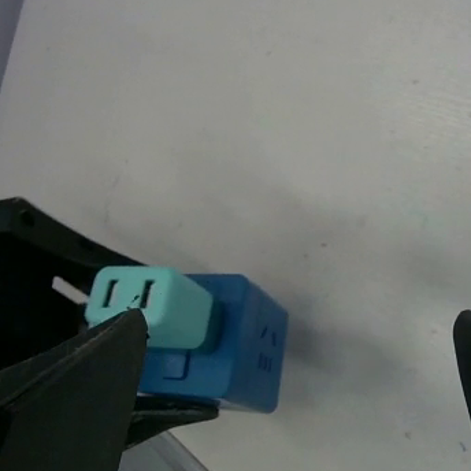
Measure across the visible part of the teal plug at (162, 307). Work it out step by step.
Actual size ≈ 5.1 cm
Edges: (93, 284), (210, 323)
Apparent size = √((210 - 93)² + (323 - 284)²) = 123 px
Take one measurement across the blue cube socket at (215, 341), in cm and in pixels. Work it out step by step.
Actual size ≈ 5.8 cm
Edges: (207, 399), (225, 275)
Apparent size = √((225 - 207)² + (399 - 275)²) = 125 px
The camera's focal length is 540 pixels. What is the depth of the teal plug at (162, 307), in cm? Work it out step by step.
Distance = focal length · actual size / apparent size = 540 · 5.1 / 123 = 22.4 cm
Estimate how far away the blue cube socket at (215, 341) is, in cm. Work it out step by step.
Distance = focal length · actual size / apparent size = 540 · 5.8 / 125 = 25.1 cm
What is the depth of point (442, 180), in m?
0.297
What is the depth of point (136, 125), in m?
0.458
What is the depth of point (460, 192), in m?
0.291
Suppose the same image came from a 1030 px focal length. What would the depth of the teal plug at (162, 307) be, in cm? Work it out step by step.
Distance = focal length · actual size / apparent size = 1030 · 5.1 / 123 = 42.7 cm
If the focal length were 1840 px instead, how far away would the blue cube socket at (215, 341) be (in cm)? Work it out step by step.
Distance = focal length · actual size / apparent size = 1840 · 5.8 / 125 = 85.4 cm
